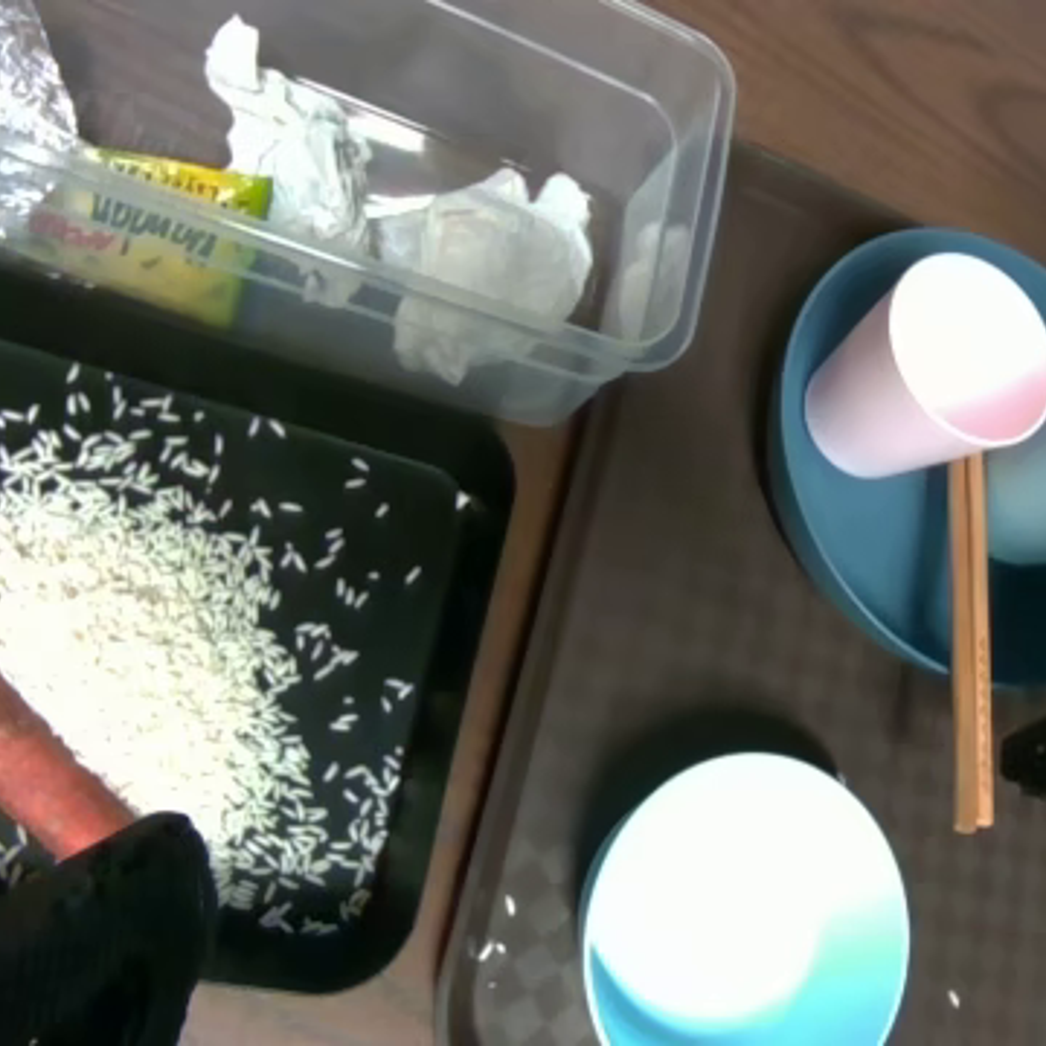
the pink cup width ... 7.0 centimetres
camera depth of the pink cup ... 35.4 centimetres
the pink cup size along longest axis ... 9.8 centimetres
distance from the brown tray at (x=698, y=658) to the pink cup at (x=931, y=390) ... 13.7 centimetres
